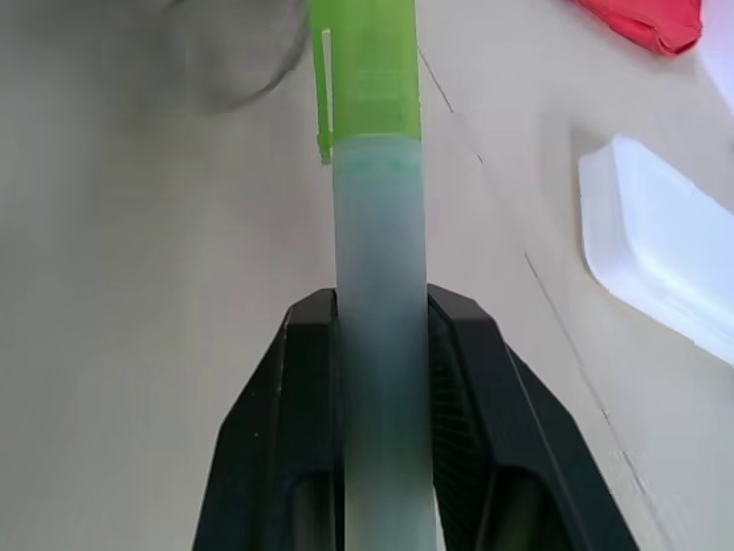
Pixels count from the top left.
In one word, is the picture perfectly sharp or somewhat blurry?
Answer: Blurry
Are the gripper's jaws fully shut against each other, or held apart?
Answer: Held apart, around an object
Tell me the distance between the camera and the surface at [497, 208]. Give it in inches. A rough figure will do.
Answer: The camera sees the surface at [497, 208] at a depth of 10 in.
what is distance of the green marker at [376, 209] to the camera
Give it in inches. A rough figure will do.
Answer: Relative to the camera, the green marker at [376, 209] sits at a depth of 3 in.
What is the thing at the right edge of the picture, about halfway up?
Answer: It is a white, box-like object with rounded corners.
Checking: how far is the surface at [357, 43] from the green marker at [376, 209] (inches)? A rough figure will do.
Answer: distance from the surface at [357, 43] to the green marker at [376, 209] is roughly 1 in
Compute the depth of the surface at [583, 277] in camera coordinates. Give it in inches. A rough figure will do.
Answer: Along the camera's viewing axis, the surface at [583, 277] is 10 in out.
